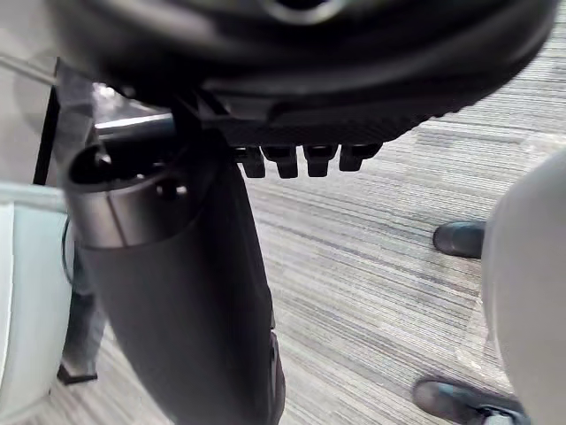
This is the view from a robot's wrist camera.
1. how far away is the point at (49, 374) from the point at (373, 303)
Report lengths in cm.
101.7 cm
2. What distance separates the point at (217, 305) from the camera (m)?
0.054 m
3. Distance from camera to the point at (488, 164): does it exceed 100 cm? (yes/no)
no
